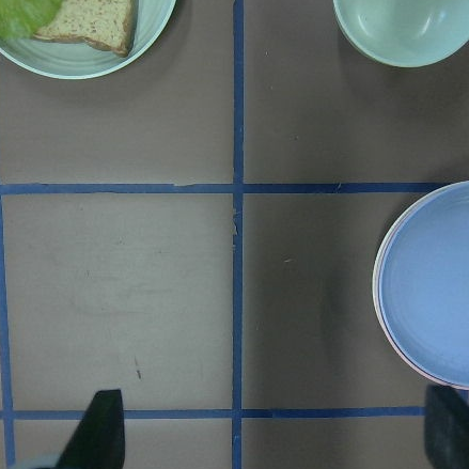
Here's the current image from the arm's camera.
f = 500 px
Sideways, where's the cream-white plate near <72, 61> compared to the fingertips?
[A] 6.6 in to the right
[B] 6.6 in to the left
B
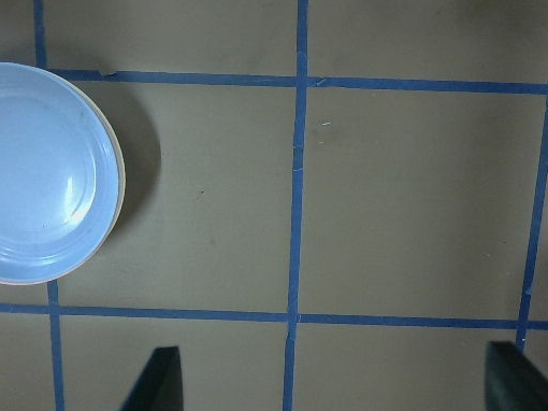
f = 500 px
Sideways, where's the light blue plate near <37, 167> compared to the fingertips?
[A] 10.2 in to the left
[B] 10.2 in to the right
A
